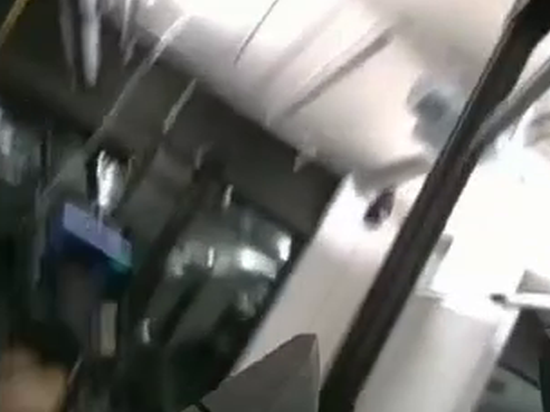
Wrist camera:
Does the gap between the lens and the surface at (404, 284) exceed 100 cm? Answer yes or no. No.
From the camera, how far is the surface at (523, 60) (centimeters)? Roughly 64.7 cm.
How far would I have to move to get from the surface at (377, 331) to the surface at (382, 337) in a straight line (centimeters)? Roughly 1.0 cm.
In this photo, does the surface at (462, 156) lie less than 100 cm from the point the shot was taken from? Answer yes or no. Yes.
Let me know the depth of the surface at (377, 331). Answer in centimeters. Roughly 60.1 cm.
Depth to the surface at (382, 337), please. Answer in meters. Roughly 0.604 m.
